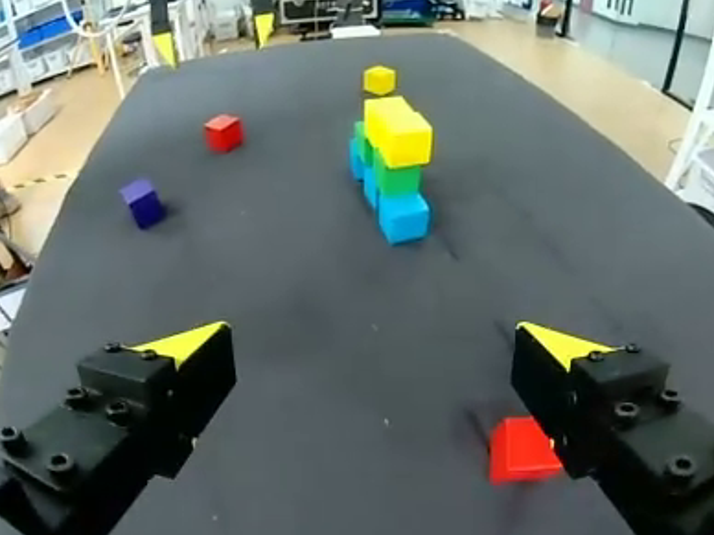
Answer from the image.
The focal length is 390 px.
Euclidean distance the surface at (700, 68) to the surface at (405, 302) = 3.73m
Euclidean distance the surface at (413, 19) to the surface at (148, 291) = 4.28m
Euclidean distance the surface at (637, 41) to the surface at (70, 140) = 4.92m
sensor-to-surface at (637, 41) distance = 2.56m
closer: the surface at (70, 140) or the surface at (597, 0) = the surface at (70, 140)
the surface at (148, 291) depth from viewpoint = 0.27m
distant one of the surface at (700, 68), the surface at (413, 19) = the surface at (413, 19)
